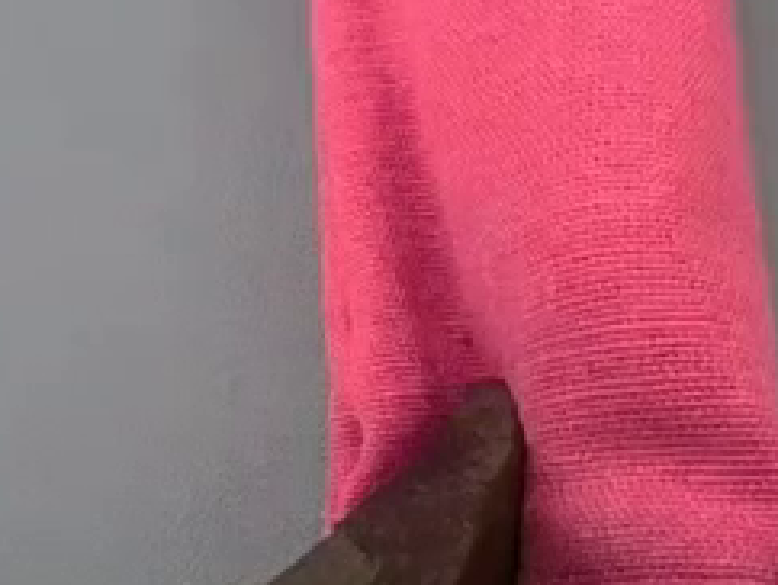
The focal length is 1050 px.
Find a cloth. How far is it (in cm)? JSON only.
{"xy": [535, 165], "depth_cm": 10.2}
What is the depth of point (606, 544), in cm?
8.8
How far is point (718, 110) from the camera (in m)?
0.10
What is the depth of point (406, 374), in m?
0.11
